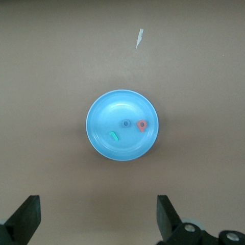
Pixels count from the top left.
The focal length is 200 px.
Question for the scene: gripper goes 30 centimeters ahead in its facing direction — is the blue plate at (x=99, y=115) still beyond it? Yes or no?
Yes.
